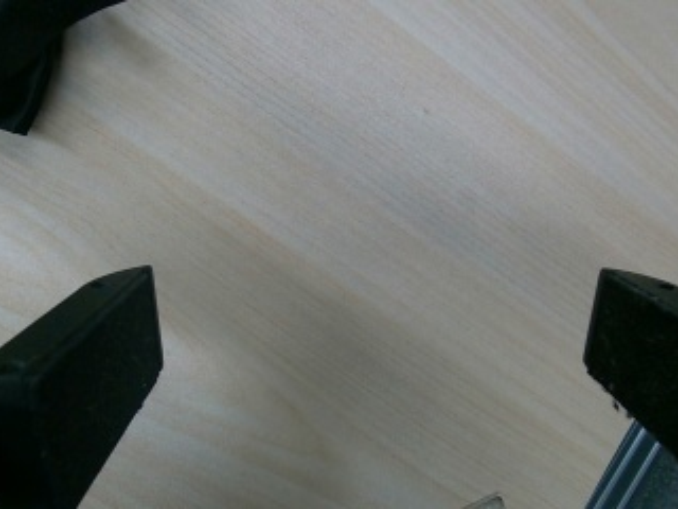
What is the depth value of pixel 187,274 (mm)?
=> 141mm.
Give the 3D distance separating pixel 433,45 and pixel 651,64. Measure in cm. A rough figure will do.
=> Roughly 8cm in a straight line.
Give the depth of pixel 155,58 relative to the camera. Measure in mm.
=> That's 140mm.
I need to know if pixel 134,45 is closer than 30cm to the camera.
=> Yes
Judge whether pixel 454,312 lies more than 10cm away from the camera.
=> Yes
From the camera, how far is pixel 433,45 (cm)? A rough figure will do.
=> Close to 15cm.
